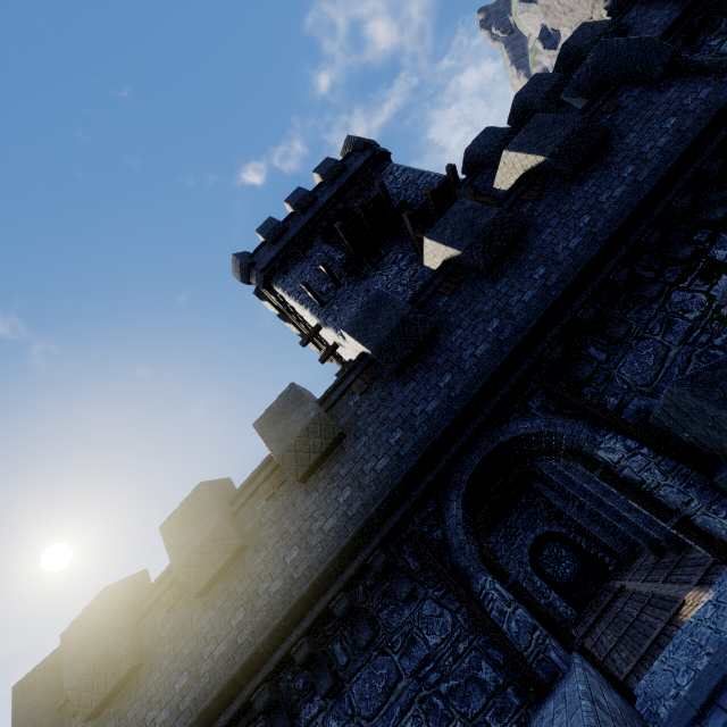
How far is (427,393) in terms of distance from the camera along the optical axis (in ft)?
24.1

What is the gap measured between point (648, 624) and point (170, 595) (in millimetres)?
10368

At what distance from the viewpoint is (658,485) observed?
5496mm

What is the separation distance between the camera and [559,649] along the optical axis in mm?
5184

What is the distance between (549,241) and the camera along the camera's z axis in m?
7.79

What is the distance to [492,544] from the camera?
70.8 ft

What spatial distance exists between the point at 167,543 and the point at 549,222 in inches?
425

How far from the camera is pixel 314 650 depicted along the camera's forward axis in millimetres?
6277

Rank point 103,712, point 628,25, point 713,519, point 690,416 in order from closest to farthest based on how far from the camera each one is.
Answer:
point 690,416
point 713,519
point 103,712
point 628,25

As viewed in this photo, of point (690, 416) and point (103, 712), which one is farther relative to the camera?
point (103, 712)

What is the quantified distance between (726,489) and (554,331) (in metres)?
3.29

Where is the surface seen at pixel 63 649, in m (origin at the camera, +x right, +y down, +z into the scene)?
(-6.29, 5.98, 7.61)

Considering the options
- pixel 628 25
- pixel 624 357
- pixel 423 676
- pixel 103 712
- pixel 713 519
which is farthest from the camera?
pixel 628 25

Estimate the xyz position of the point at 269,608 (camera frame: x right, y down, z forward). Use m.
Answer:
(-1.72, 4.50, 6.68)

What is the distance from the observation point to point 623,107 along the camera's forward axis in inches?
340

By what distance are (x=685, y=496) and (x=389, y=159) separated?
2161 centimetres

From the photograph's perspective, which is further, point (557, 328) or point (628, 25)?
point (628, 25)

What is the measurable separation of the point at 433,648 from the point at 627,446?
174 inches

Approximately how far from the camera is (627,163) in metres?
7.86

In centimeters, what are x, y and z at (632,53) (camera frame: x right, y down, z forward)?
(647, -745, 875)

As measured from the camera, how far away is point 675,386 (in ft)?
14.4

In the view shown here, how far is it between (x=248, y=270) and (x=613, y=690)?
21.2m

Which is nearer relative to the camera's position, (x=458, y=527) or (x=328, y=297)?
(x=458, y=527)
